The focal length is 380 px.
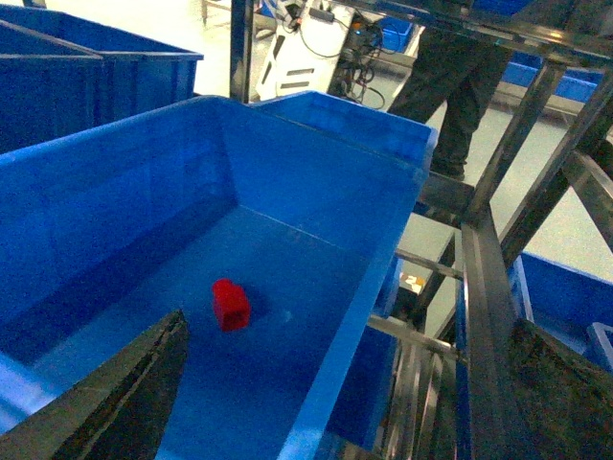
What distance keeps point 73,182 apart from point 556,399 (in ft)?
1.378

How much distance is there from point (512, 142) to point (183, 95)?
81.1cm

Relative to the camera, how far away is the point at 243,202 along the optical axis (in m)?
0.626

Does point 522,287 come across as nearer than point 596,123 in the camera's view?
No

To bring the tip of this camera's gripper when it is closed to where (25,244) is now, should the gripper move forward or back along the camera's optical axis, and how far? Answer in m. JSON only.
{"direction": "forward", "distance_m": 0.254}

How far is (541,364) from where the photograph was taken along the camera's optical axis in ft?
0.282

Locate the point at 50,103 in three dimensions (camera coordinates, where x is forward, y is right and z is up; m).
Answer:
(0.646, -0.438, 0.228)

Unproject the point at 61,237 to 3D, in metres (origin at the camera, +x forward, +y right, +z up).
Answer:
(0.390, -0.253, 0.002)

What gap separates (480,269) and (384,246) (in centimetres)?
44.3

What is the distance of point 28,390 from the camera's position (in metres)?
0.179

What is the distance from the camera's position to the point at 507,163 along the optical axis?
2.730 feet

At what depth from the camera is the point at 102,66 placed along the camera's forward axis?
702 millimetres

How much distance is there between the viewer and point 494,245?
0.708 meters

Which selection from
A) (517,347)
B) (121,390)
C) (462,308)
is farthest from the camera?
(462,308)

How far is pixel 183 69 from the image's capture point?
38.52 inches

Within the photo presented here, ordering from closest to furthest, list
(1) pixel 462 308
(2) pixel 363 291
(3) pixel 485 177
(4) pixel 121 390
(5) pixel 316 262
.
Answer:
1. (4) pixel 121 390
2. (2) pixel 363 291
3. (5) pixel 316 262
4. (1) pixel 462 308
5. (3) pixel 485 177

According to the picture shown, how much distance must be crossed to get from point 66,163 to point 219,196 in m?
0.282

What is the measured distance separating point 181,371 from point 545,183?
0.887 m

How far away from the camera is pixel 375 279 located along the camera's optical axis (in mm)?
299

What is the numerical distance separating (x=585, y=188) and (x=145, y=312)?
68.7 cm

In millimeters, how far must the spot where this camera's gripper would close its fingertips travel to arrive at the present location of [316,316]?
378

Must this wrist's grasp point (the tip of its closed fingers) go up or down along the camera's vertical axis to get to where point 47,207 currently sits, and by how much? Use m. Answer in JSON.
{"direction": "up", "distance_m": 0.053}

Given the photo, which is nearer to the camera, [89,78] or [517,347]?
[517,347]

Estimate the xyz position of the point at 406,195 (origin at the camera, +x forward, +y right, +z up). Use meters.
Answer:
(0.429, 0.107, 0.048)

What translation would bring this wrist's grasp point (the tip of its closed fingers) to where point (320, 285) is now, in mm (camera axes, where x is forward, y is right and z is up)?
(418, 4, -40)

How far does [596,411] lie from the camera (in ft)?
0.236

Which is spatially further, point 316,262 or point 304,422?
point 316,262
